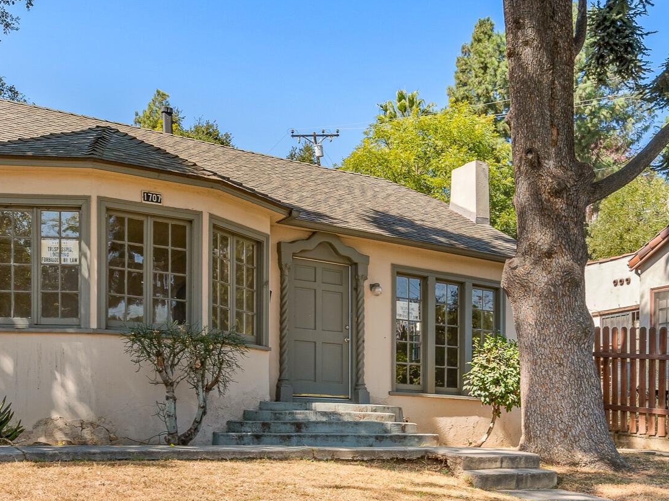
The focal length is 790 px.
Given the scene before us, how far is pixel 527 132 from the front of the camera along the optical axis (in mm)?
10252

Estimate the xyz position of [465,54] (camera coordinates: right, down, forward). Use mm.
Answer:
(6156, -9424, 39082)

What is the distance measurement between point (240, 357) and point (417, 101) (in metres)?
24.5

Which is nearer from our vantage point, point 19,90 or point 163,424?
point 163,424

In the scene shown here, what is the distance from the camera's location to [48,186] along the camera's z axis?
9.32 metres

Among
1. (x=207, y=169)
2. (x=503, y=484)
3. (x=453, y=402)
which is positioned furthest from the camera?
(x=453, y=402)

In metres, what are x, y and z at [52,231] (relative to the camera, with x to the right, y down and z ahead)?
(-3.50, -0.24, 9.38)

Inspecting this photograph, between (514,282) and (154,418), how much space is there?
15.9 feet

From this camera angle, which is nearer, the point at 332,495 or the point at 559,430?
the point at 332,495

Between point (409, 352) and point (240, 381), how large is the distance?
4.03 metres

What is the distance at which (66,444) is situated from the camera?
8.85m

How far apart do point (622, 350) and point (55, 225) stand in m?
9.69

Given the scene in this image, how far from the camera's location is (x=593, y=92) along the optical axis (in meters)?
37.4

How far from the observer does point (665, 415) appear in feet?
43.3

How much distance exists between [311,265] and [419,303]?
2.44m

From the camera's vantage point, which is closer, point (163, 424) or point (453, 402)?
point (163, 424)

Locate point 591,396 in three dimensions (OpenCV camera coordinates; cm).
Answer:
(306, 177, 998)

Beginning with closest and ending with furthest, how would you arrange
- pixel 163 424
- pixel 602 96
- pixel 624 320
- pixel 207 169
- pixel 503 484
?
pixel 503 484 → pixel 163 424 → pixel 207 169 → pixel 624 320 → pixel 602 96

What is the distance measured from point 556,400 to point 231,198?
4888mm

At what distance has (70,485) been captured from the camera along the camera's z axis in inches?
238

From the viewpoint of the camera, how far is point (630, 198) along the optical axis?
1250 inches

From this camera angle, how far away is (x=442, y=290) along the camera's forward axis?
14460 millimetres

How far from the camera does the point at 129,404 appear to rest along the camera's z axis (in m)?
9.40
